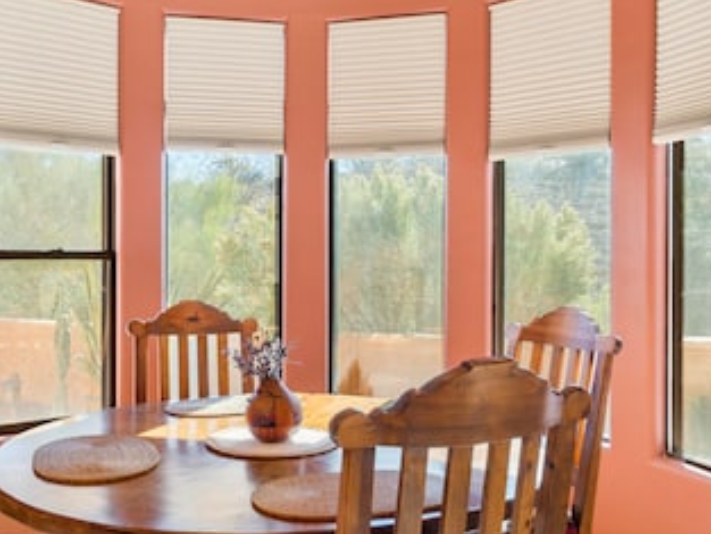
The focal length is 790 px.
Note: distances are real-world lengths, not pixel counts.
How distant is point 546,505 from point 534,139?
224 cm

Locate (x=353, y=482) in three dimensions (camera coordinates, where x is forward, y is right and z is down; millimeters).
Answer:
(1329, -5, 362)

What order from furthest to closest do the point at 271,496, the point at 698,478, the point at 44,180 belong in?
the point at 44,180
the point at 698,478
the point at 271,496

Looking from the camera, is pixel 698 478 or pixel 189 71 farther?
pixel 189 71

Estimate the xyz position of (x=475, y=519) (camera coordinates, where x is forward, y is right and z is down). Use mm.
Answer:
(1684, 252, 532)

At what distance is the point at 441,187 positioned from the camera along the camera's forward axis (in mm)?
3771

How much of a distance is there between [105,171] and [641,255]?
2.37 m

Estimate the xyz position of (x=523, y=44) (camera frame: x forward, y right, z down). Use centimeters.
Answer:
(352, 74, -99)

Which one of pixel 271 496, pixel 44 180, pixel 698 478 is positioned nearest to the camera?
pixel 271 496

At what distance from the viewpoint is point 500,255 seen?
3664 mm

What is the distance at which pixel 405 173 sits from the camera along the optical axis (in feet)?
12.6

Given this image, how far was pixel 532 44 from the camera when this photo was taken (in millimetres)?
3487

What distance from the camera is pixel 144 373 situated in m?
3.00

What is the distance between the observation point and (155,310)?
3660 millimetres

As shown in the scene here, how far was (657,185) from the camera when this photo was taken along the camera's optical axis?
10.2ft

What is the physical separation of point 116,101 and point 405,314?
1.68 m

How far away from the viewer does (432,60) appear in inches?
147

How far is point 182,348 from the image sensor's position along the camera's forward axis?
3.05 metres

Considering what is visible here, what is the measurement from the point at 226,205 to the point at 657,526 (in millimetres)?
2343

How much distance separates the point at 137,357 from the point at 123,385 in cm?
73

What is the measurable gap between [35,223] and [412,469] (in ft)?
8.66

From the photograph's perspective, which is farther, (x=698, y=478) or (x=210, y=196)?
(x=210, y=196)
